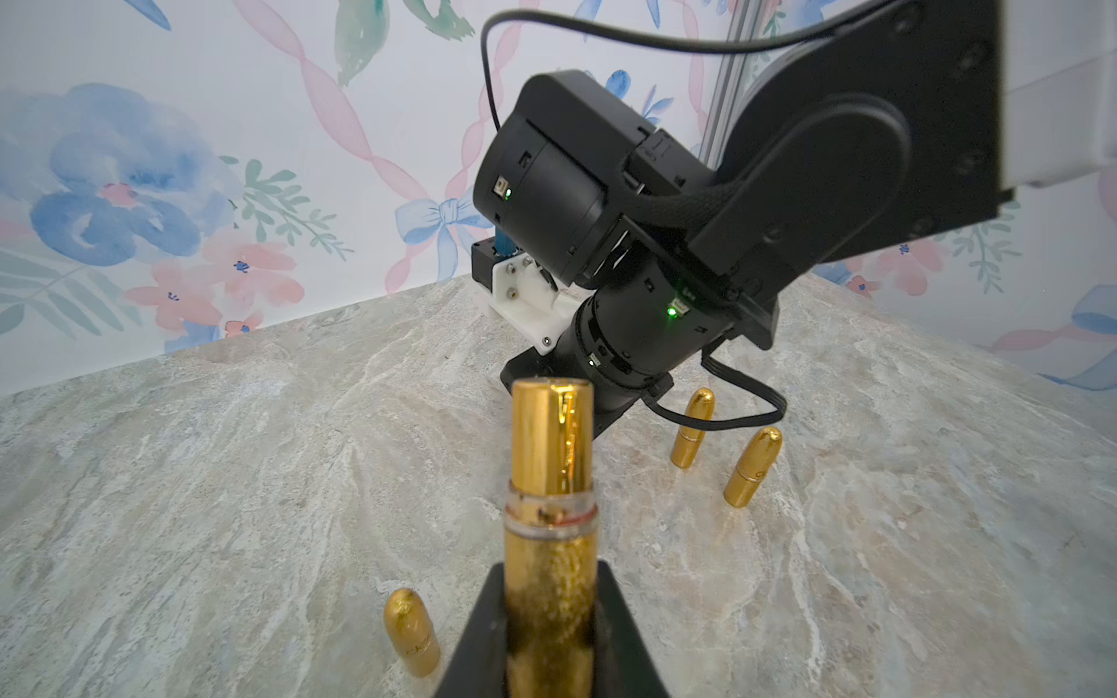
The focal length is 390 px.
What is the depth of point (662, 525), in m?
0.285
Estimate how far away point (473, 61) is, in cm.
44.7
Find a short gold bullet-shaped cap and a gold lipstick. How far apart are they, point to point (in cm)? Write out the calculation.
Short gold bullet-shaped cap: pixel (552, 403), depth ≈ 6.9 cm
Gold lipstick: pixel (552, 507), depth ≈ 6.8 cm
Difference in the image plane ≈ 1.7 cm
Depth difference = 6.9 − 6.8 = 0.1 cm
Distance = √(difference in the image plane² + depth difference²) = √(1.7² + 0.1²) = 1.7 cm
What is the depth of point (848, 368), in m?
0.428
